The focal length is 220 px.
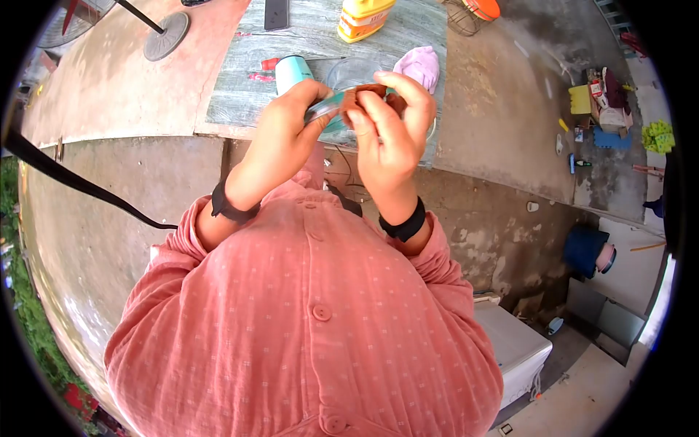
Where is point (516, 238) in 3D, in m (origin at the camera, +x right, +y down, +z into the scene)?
(1.652, 0.315, 1.612)

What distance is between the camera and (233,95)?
1.721ft

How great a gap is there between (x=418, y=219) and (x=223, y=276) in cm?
23.1

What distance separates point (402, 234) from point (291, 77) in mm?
410

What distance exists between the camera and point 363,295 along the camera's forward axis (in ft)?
0.622

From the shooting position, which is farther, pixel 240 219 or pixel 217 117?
pixel 217 117

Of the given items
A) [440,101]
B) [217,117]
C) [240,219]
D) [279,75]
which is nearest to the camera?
[240,219]

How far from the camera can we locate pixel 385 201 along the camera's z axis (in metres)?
0.238

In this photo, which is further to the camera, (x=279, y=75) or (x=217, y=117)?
(x=217, y=117)

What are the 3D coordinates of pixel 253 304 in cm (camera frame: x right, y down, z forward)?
(-6.7, 7.8, 15.3)

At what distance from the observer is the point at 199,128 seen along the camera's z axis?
0.990 meters

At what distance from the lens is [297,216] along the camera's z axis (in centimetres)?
28.8

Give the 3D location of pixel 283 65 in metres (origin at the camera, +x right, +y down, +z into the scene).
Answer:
(-0.137, -0.332, 0.447)

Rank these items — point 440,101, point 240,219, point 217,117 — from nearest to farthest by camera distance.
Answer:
point 240,219 < point 217,117 < point 440,101

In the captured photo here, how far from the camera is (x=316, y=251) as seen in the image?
21.6 cm

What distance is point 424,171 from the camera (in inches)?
55.02

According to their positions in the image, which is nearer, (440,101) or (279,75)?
(279,75)

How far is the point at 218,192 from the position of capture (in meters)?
0.216

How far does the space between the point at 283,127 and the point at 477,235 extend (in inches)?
67.79

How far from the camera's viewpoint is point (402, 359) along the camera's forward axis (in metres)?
0.146

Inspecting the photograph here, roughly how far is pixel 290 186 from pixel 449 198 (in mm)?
1320

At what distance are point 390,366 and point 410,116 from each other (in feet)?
0.661

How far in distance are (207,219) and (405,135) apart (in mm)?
233
